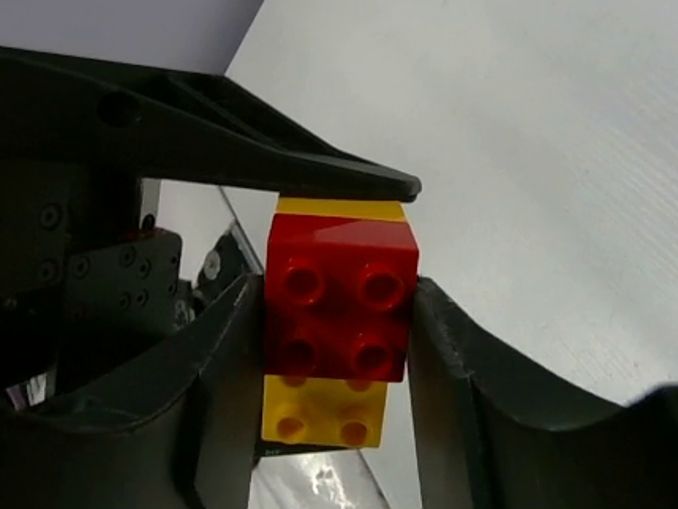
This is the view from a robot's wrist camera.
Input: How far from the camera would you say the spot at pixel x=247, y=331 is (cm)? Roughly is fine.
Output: 13
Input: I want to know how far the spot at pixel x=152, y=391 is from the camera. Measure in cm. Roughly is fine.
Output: 8
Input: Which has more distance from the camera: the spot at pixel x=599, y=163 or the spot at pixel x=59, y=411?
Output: spot at pixel x=599, y=163
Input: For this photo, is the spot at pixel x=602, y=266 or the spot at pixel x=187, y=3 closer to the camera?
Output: spot at pixel x=602, y=266
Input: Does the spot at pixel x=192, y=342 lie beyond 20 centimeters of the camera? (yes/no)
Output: no
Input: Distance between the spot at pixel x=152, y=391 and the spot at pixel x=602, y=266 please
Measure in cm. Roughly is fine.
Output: 33
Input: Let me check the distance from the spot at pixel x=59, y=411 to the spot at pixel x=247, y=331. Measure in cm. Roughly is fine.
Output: 6
